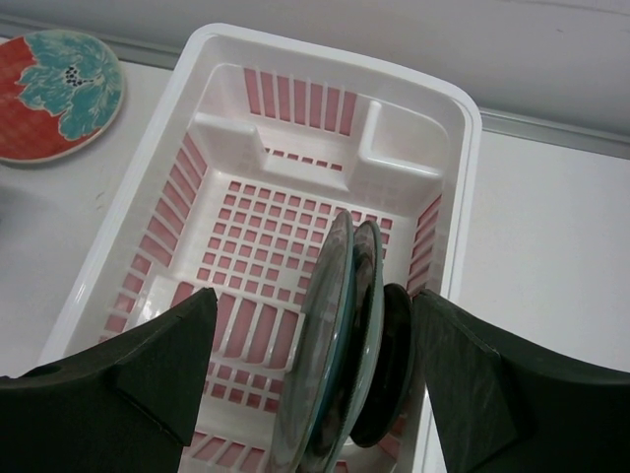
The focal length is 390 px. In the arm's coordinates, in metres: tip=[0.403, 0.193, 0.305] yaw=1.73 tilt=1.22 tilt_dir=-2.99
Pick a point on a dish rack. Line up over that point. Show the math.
Dish rack: pixel (274, 133)
Where the gripper would land: (314, 359)
Offset right in the image ≈ -0.054 m
Offset up in the image ≈ 0.290 m
Image right, in the arm's axes = (cos(yaw), sin(yaw)) = (cos(1.73), sin(1.73)) = (-0.159, 0.987)
Image up, in the arm's axes = (-sin(yaw), cos(yaw)) = (-0.987, -0.159)
Move = offset right × image right + offset up × image up = -0.054 × (-0.159, 0.987) + 0.290 × (-0.987, -0.159) = (-0.278, -0.099) m
Target = tip + move = (0.403, 0.193) + (-0.278, -0.099) = (0.125, 0.094) m
Length of the move = √((-0.278)² + (-0.099)²) = 0.295 m
Lined up before moving (within 0.02 m)? 0.295 ≥ 0.02, so no
